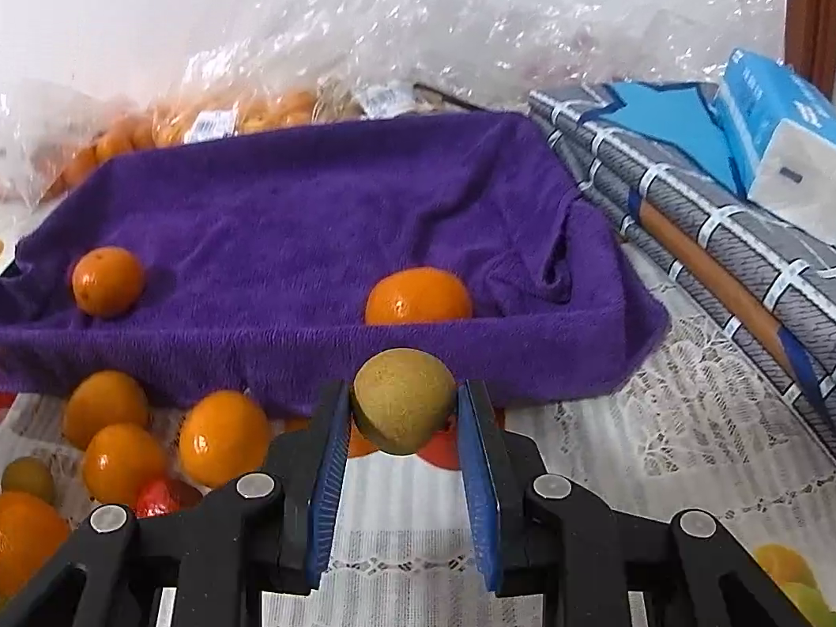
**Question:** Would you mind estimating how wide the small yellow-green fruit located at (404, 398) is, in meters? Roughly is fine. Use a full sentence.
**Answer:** The estimated width of the small yellow-green fruit located at (404, 398) is 0.03 meters.

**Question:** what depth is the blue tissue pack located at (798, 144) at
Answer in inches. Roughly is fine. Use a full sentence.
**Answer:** The camera is separated from the blue tissue pack located at (798, 144) by 7 inches.

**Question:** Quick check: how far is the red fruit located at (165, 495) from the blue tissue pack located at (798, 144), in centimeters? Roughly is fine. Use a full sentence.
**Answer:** The real-world distance between the red fruit located at (165, 495) and the blue tissue pack located at (798, 144) is approximately 32 centimeters.

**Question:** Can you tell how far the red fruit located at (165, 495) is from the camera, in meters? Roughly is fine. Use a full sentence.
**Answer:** In camera coordinates, the red fruit located at (165, 495) has a depth of 0.13 meters.

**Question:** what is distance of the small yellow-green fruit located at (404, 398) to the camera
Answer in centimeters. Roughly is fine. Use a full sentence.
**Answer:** The range from the camera to the small yellow-green fruit located at (404, 398) is 11 centimeters.

